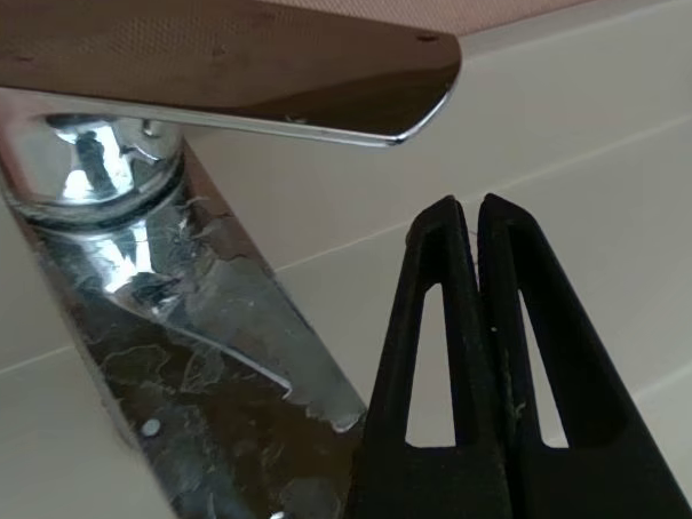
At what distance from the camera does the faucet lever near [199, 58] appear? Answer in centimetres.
14.9
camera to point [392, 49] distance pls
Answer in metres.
0.137
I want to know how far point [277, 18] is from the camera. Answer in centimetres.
15.5
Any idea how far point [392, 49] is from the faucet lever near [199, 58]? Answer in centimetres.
3.9
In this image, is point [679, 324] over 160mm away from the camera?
Yes
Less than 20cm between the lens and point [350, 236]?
No
